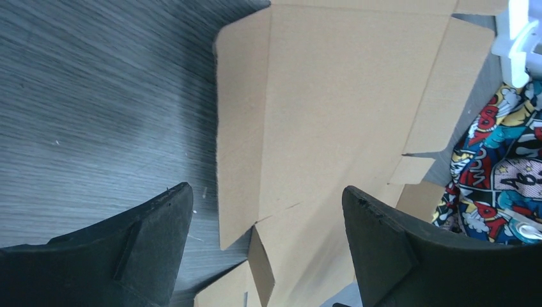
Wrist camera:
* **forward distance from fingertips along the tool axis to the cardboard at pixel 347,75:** 13 cm
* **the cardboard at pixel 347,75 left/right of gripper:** right
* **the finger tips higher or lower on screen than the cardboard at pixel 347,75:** lower
